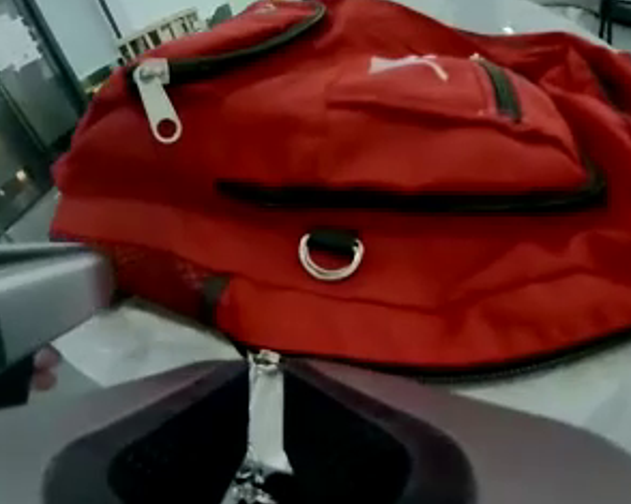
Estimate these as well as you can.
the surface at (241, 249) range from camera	17.0 centimeters
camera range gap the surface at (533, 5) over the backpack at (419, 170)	33.6 centimeters
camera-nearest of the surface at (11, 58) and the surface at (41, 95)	The surface at (11, 58)
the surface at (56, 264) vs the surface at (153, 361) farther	The surface at (153, 361)
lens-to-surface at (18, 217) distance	208.9 centimeters
